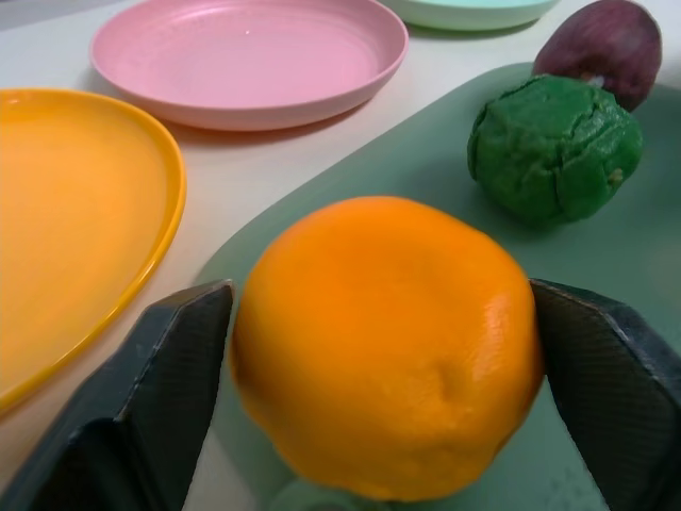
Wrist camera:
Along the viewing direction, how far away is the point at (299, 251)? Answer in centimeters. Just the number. 9.1
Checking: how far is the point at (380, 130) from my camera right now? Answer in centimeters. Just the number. 23.8
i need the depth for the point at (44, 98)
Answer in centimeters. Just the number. 22.8
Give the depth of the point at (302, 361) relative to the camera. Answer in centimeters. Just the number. 7.8
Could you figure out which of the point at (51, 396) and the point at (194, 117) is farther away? point at (194, 117)
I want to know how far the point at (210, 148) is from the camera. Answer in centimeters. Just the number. 22.9
